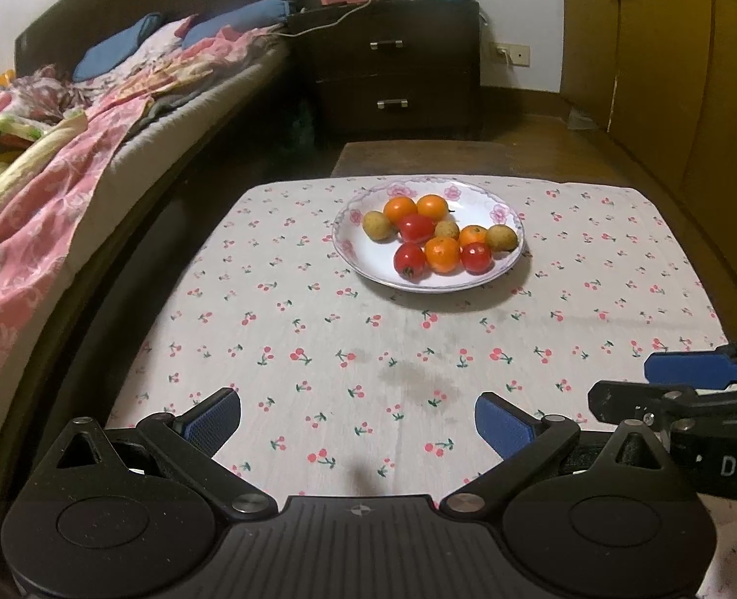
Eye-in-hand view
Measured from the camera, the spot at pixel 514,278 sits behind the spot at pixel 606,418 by 19.8 centimetres.
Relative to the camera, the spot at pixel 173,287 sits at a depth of 37.7 centimetres.
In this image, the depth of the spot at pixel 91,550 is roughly 3.5 centimetres.
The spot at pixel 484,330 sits 29.1 centimetres from the camera.
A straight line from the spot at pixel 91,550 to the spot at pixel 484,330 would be 29.3 centimetres long.
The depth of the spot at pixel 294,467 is 22.8 centimetres.
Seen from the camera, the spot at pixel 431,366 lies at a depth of 27.5 centimetres.
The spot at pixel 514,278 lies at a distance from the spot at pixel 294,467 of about 25.5 centimetres.
